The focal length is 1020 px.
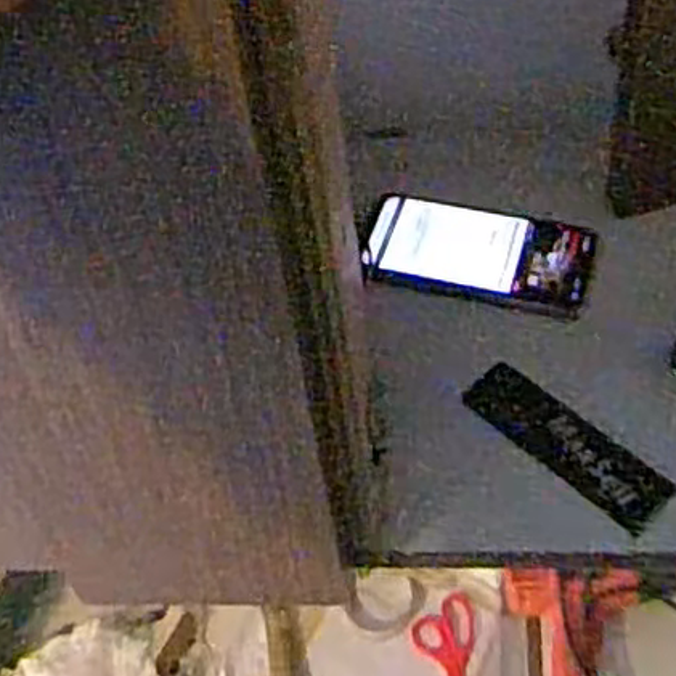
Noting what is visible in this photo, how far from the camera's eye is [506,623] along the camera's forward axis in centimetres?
118.9

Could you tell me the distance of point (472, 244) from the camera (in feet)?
2.46

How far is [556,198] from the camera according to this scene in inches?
29.39

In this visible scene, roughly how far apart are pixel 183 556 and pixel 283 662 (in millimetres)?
160

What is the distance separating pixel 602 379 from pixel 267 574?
1.985 feet

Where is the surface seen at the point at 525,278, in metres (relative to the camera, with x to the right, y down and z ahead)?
(0.129, -0.043, 0.708)

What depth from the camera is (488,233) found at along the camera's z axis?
0.75 metres

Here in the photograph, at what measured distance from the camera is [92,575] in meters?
1.24

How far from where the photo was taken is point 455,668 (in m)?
1.19

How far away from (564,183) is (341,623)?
66.5cm

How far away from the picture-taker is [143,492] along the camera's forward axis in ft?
4.04

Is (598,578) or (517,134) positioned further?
(598,578)

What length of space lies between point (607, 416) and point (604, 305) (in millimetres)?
77

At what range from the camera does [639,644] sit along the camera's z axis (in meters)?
1.13

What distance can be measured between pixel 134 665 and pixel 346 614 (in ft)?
0.79

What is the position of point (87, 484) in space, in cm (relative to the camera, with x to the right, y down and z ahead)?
(-29.3, 16.3, 123.8)

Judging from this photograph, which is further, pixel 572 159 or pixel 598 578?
pixel 598 578

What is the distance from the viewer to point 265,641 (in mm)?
1216

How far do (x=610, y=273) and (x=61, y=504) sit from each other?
758 millimetres

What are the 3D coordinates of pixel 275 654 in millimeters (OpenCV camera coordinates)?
(-70, 341, 1213)
